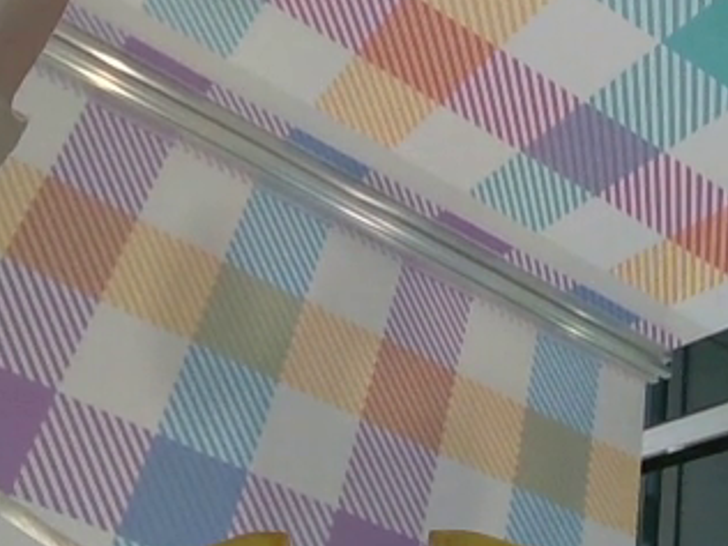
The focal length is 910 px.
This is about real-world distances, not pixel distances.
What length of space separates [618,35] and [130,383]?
0.487 metres

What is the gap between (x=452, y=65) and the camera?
2.475ft

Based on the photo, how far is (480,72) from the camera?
75.2 cm

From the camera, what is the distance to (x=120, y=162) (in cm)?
83.7

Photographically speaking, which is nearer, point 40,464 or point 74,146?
point 40,464

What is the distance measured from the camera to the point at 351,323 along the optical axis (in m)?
0.893

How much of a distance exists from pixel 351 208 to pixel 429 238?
0.090 metres

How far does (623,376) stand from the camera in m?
1.033

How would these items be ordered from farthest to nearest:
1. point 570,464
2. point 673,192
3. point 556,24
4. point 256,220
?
point 570,464 > point 256,220 > point 673,192 > point 556,24

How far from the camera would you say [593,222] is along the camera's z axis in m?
0.884

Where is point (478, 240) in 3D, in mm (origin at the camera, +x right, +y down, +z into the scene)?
(120, -34, 954)

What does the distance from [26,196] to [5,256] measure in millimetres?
59

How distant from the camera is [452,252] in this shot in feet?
3.126

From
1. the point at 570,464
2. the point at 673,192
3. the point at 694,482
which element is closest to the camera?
the point at 673,192

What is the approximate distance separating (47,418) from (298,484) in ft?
0.732

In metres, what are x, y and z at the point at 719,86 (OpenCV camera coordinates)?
(0.277, -0.146, 0.702)

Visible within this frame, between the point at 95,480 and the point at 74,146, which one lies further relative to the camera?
the point at 74,146

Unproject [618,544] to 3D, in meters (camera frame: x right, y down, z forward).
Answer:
(0.261, 0.278, 0.940)

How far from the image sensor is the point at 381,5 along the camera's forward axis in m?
0.718

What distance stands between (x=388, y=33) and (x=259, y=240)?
0.248 m

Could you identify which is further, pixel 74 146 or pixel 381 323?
pixel 381 323

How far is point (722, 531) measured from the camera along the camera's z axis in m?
2.857

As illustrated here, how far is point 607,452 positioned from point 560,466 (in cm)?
6.7
